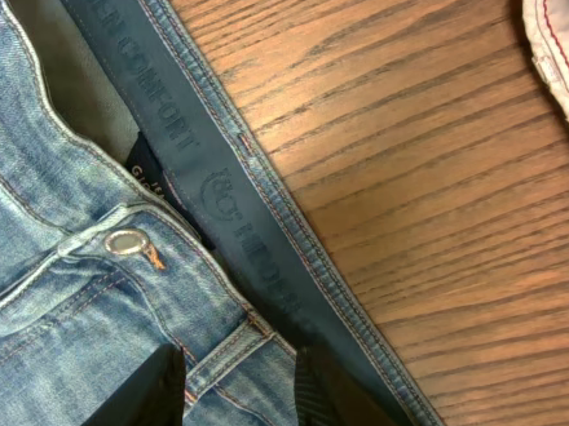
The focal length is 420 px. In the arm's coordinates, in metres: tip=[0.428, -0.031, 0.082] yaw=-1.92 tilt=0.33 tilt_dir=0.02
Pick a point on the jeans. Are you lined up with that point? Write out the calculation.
Jeans: pixel (22, 271)
Going straight down, the gripper lands at: (263, 268)
Offset right in the image ~ -0.111 m
Offset up in the image ~ -0.004 m
Image right, in the arm's axes = (cos(yaw), sin(yaw)) = (cos(-1.92), sin(-1.92)) = (-0.342, -0.940)
Image up, in the arm's axes = (-sin(yaw), cos(yaw)) = (0.940, -0.342)
Move = offset right * image right + offset up * image up = -0.111 * (-0.342, -0.940) + (-0.004) * (0.940, -0.342) = (0.034, 0.106) m
Target = tip + move = (0.428, -0.031) + (0.034, 0.106) = (0.462, 0.075) m
Distance to move = sqrt(0.034**2 + 0.106**2) = 0.111 m
Lined up (within 0.02 m)? 0.111 >= 0.02, so no
